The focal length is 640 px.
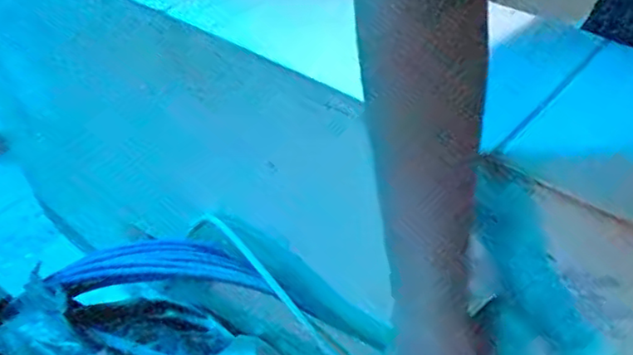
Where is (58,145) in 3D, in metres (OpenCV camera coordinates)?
(-0.451, -0.056, 1.112)

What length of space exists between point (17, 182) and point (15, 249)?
0.197 meters

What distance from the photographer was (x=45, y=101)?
1.028 metres

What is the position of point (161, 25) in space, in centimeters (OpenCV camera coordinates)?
(-17.8, -17.5, 73.0)

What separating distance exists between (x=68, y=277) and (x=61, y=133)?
545 mm

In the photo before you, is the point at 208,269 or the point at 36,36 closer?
the point at 208,269

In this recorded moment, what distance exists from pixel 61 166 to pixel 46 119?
134 millimetres

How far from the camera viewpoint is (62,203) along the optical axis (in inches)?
49.52

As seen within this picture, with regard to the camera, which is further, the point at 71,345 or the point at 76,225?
the point at 76,225

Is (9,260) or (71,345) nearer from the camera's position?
(71,345)

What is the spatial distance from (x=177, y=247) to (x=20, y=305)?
0.158m

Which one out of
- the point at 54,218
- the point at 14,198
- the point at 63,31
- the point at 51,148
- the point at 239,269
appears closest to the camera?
the point at 239,269

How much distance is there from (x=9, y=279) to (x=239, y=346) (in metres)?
0.968

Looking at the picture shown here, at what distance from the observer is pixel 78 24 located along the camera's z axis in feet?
2.545

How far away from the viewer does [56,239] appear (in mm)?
1365

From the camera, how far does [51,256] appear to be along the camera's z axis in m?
1.352

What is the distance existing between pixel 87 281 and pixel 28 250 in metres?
0.878

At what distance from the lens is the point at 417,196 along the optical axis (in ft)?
1.207

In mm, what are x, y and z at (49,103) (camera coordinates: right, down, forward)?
(-430, -120, 1023)

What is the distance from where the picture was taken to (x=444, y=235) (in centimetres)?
37.8

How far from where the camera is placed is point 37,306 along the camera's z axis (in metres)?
0.615

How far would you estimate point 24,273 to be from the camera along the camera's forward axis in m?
1.346

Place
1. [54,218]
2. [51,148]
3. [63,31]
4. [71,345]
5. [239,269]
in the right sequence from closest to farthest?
[71,345] < [239,269] < [63,31] < [51,148] < [54,218]
